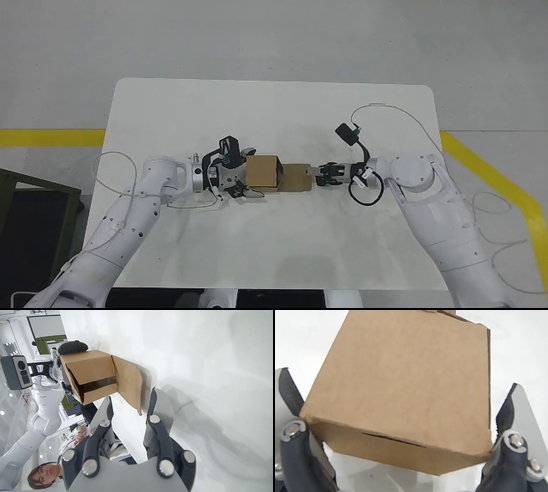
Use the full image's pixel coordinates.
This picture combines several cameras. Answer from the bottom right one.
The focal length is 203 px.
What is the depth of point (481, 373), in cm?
10.0
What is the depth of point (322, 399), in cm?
8.1
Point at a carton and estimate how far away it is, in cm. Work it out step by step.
Location: (406, 386)
Edge pixels: (324, 361), (490, 399)
Size in the image = sqrt((490 - 324)^2 + (399 - 361)^2) = 170 px
Actual size ≈ 7.8 cm
Distance = focal length * actual size / size in the image = 203 * 7.8 / 170 = 9.3 cm
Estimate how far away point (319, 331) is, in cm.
19.7
